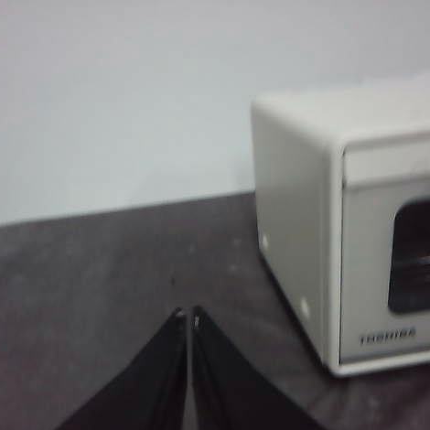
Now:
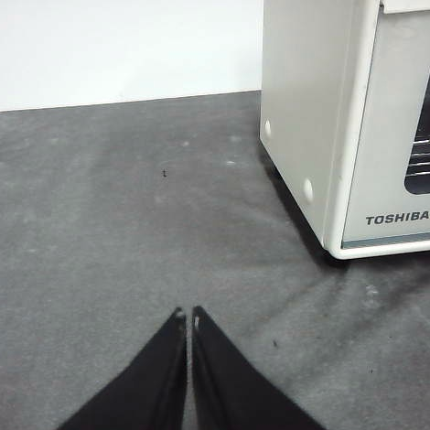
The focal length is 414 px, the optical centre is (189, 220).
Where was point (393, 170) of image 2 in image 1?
[376, 297]
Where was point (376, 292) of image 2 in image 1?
[377, 404]
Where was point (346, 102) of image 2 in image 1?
[327, 245]
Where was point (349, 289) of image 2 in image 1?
[351, 401]
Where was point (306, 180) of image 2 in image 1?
[303, 300]
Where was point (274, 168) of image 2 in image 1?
[274, 277]
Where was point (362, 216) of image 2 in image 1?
[355, 337]
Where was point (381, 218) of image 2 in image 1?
[372, 337]
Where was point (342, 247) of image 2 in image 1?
[340, 364]
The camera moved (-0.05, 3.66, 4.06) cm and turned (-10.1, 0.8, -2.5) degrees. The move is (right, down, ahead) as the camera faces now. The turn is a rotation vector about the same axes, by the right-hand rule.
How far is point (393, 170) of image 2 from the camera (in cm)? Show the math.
In image 1: (376, 297)
Lens distortion: small
Without the rotation = (376, 297) rotated by (10.1, -0.8, 2.5) degrees = (364, 231)
Disparity in y = 231 - 170 = 61 px
Pixels from centre = 231 - 220 = 11 px
Depth = (focal length × move down - pixels from centre × move ahead) / disparity = (414 × 3.66 - 11 × 4.06) / 61 = (1515.24 - 44.66) / 61 = 1470.58 / 61 = 24.1 cm
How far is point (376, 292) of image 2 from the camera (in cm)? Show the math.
In image 1: (377, 404)
Lens distortion: small
Without the rotation = (377, 404) rotated by (10.1, -0.8, 2.5) degrees = (353, 329)
Disparity in y = 329 - 292 = 37 px
Pixels from centre = 329 - 220 = 109 px
Depth = (focal length × move down - pixels from centre × move ahead) / disparity = (414 × 3.66 - 109 × 4.06) / 37 = (1515.24 - 442.54) / 37 = 1072.7 / 37 = 29.0 cm
